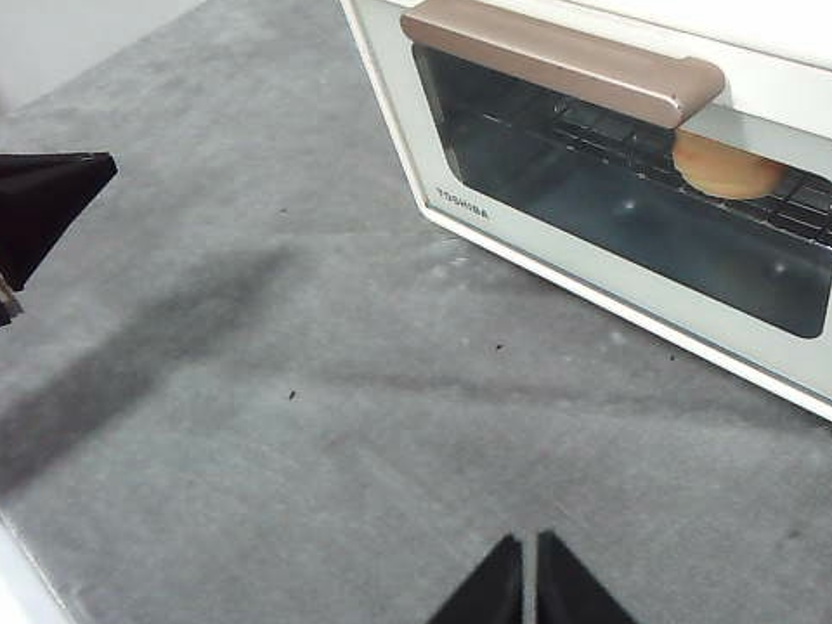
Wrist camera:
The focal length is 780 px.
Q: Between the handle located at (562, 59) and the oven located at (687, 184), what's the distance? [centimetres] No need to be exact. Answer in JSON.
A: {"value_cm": 9}
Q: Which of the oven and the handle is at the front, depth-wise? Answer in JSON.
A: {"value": "handle"}
